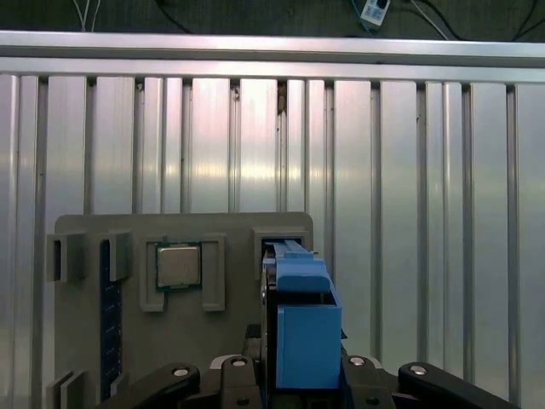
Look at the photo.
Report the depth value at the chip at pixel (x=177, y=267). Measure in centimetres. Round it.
about 26 cm

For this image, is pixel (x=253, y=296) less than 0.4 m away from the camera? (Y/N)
Y

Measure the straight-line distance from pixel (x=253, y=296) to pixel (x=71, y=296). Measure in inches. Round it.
about 6 in

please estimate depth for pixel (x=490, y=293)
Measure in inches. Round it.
about 11 in

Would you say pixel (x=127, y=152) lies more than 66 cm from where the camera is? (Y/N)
N

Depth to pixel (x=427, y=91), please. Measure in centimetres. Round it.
about 29 cm

